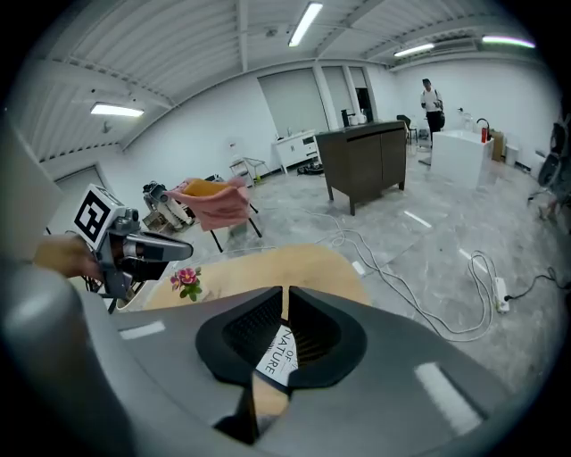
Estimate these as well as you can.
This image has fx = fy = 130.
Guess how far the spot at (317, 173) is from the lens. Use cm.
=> 243.8 cm from the camera.
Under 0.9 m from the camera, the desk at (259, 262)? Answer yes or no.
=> yes
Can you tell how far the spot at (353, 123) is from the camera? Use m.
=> I'd say 1.104 m.
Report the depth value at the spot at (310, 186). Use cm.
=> The depth is 206.2 cm.
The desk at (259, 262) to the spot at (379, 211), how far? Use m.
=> Just about 1.186 m.
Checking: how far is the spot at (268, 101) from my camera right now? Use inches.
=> It's about 102.9 in away.
